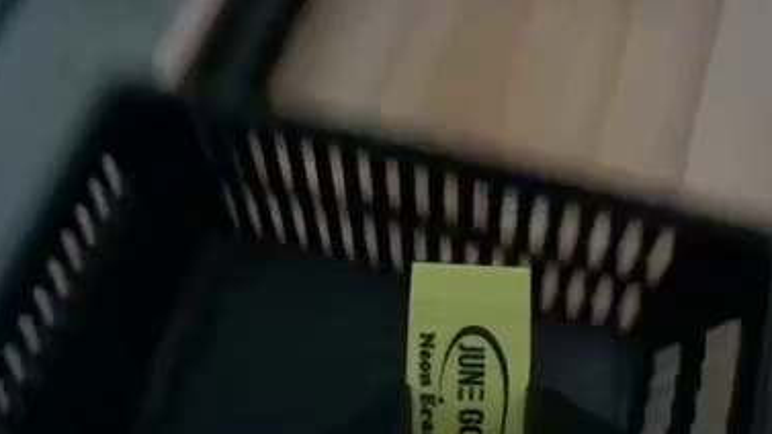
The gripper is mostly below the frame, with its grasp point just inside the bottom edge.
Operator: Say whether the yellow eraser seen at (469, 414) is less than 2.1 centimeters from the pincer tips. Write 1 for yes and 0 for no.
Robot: 1
